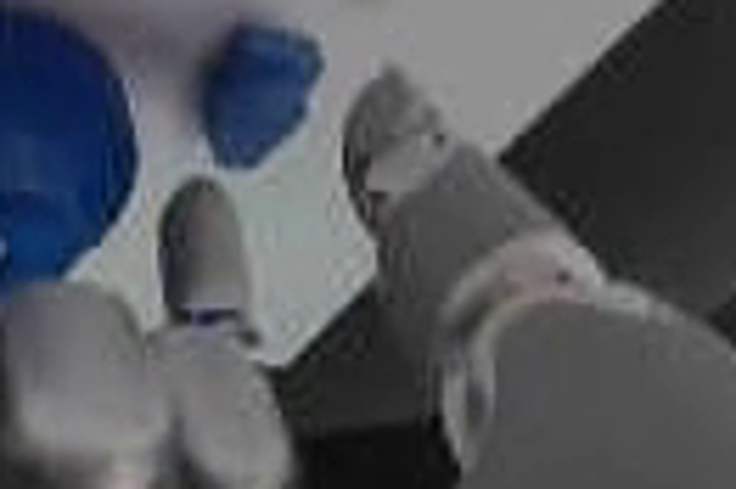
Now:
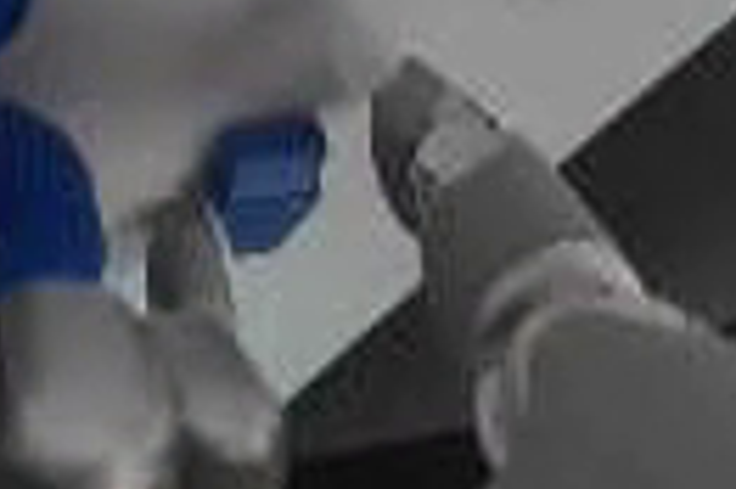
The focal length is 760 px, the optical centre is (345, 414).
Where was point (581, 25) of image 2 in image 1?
out of view
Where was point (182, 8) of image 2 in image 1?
out of view
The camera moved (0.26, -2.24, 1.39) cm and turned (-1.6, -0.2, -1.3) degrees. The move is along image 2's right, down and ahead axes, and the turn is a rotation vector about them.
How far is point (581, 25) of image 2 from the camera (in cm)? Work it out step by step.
Same point in image 1: out of view, so can't triangulate
Estimated depth ~ 14.8 cm
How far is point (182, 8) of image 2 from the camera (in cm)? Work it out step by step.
Same point in image 1: out of view, so can't triangulate
Estimated depth ~ 10.7 cm
